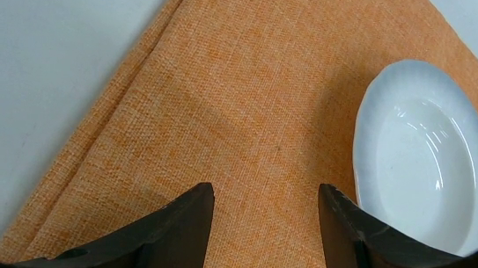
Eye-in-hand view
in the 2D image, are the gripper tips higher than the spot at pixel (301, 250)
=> Yes.
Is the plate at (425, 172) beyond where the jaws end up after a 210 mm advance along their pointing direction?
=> No.
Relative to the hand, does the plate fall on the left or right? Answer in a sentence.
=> Compared with the jaws, the plate is off to the right.
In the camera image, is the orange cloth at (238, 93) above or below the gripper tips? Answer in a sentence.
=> In the camera image, the orange cloth at (238, 93) is above the gripper tips.
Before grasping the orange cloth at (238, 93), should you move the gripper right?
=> No.
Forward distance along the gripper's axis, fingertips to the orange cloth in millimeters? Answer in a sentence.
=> The remaining forward travel before the fingers are even with the orange cloth is 75 mm.
